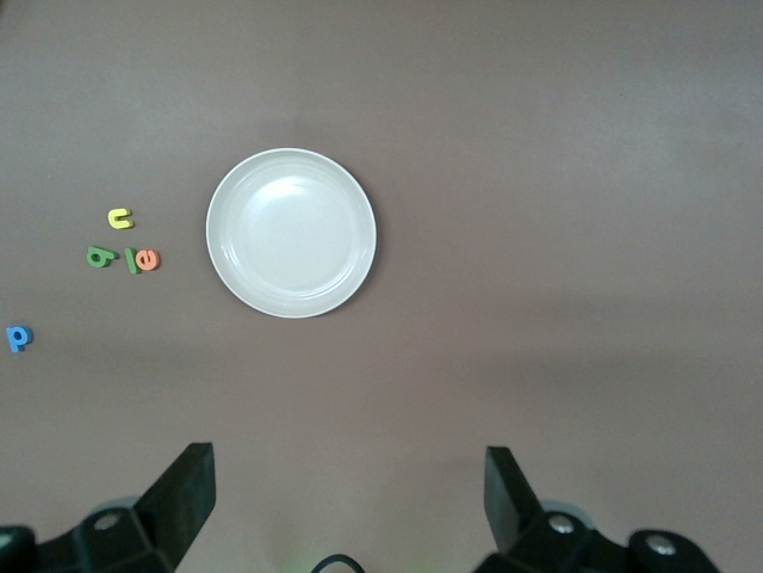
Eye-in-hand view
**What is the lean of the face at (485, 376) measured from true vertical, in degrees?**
90

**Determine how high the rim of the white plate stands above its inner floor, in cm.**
1.9

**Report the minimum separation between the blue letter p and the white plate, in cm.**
27.1

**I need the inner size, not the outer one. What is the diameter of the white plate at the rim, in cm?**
18.8

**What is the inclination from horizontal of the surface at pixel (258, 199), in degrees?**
2

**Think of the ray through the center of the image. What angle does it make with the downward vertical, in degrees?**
11

